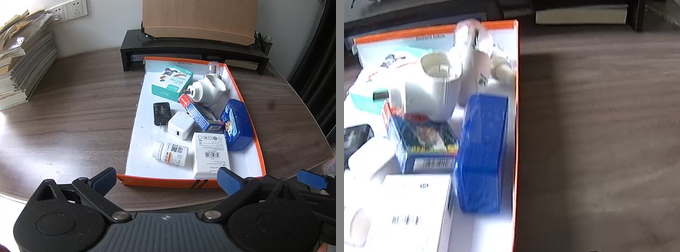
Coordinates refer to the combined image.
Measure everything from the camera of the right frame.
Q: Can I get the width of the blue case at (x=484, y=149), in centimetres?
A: 3.5 cm.
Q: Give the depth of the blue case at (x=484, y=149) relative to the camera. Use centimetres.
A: 25.2 cm.
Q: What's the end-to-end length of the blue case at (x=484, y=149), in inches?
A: 4.0 in.
